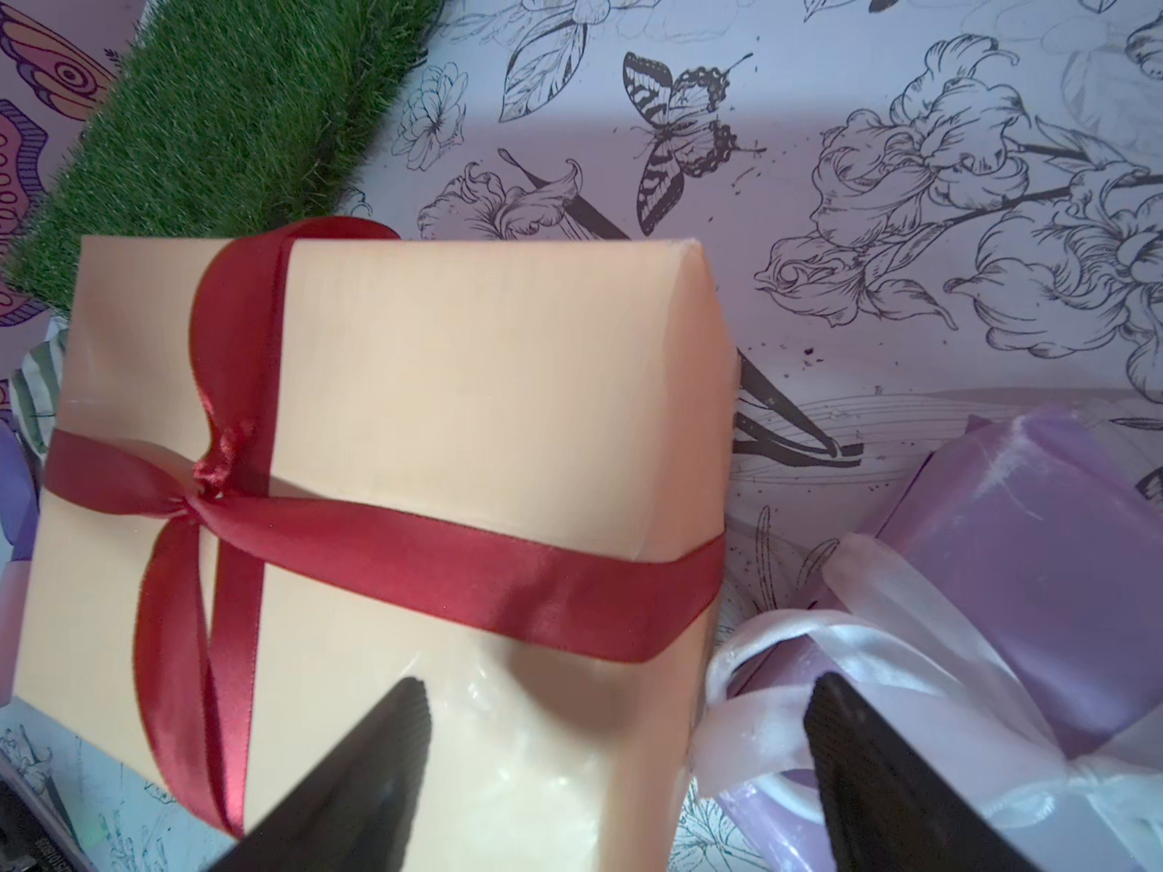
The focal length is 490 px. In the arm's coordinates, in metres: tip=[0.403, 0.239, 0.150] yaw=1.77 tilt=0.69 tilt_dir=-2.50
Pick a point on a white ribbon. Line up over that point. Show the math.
White ribbon: at (904, 671)
Spot straight below the gripper: (634, 689)
Gap right in the image: about 0.058 m
Gap up in the image: about -0.001 m
Image right, in the arm's axes = (cos(yaw), sin(yaw)) = (cos(1.77), sin(1.77)) = (-0.198, 0.980)
Image up, in the arm's axes = (-sin(yaw), cos(yaw)) = (-0.980, -0.198)
Move = gap right * image right + gap up * image up = 0.058 * (-0.198, 0.980) + (-0.001) * (-0.980, -0.198) = (-0.011, 0.057) m
Target = tip + move = (0.403, 0.239) + (-0.011, 0.057) = (0.392, 0.296) m
Distance to move = sqrt((-0.011)^2 + 0.057^2) = 0.058 m
Lined up before the move (within 0.02 m)? 0.058 >= 0.02, so no
